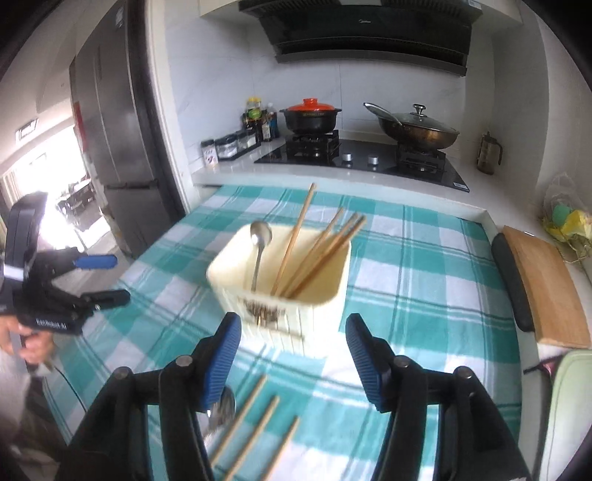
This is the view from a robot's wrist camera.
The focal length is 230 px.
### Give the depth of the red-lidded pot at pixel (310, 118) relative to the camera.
735 millimeters

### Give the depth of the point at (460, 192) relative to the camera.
526 millimeters

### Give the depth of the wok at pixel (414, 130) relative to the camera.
561 millimeters

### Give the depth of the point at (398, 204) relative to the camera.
570 millimeters

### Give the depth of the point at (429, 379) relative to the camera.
63 millimeters

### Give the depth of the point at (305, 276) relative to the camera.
306 millimeters

